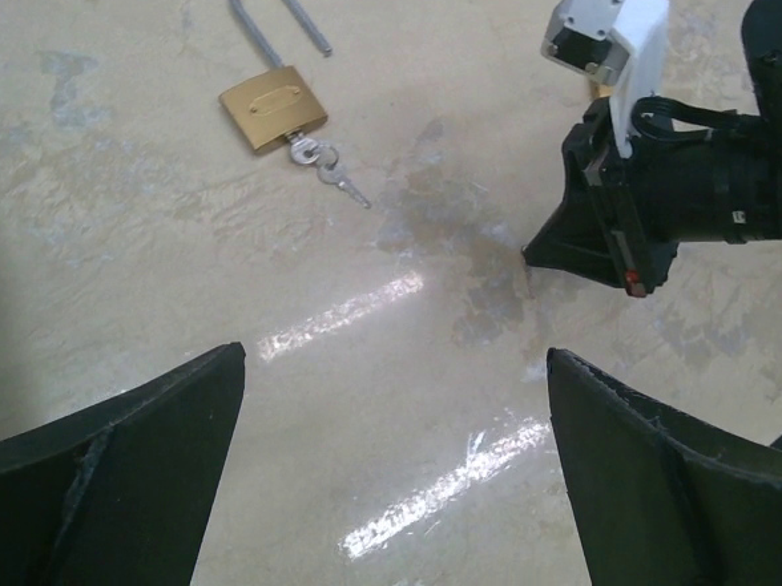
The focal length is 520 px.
Measured directly from the gripper's fingertips, is the key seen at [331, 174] more than 100 mm away? (yes/no) -> yes
The gripper stays where it is. In which sideways direction in the picture should the small brass padlock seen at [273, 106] be moved to line up with it? -> right
Would going 400 mm forward take the gripper's fingertips beyond the small brass padlock? (yes/no) -> yes
